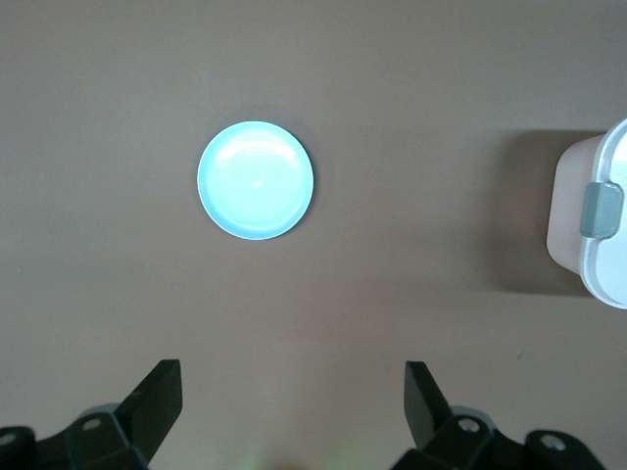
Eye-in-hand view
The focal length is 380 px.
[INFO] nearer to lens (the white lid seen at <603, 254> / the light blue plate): the white lid
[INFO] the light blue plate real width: 19 cm
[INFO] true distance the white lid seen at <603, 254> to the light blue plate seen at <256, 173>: 48 cm
